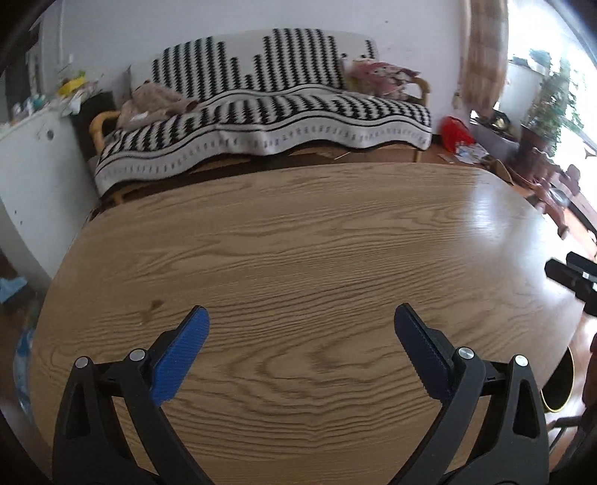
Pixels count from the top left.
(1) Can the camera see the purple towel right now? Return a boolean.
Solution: False
(2) The spot at (286, 135) is how far from the camera? Give it in cm.
Solution: 83.4 cm
(3) Does the photo show a bare oval wooden table? Return a boolean.
Solution: True
(4) Depth estimate for the black-and-white striped cover at (261, 112), please. Give it in cm.
Solution: 79.1 cm
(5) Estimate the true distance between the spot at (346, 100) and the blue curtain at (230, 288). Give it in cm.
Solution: I can't find the blue curtain in this picture.
(6) Compare the depth of the red bag and the spot at (423, 265). Which is farther?
Solution: The red bag
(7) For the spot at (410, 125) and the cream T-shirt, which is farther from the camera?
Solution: I don't see a cream T-shirt.
